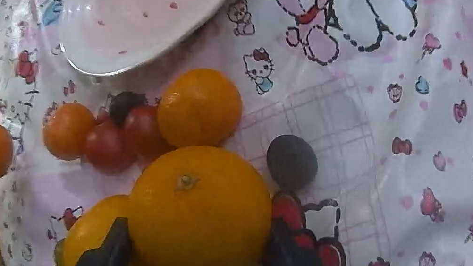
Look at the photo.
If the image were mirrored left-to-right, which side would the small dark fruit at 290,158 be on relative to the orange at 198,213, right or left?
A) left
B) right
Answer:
A)
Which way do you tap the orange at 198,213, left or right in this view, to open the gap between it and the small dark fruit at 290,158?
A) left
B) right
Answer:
A)
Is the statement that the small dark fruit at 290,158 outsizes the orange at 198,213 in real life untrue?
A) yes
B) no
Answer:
A)
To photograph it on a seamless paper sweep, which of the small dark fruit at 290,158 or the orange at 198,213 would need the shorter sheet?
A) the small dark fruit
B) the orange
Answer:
A)
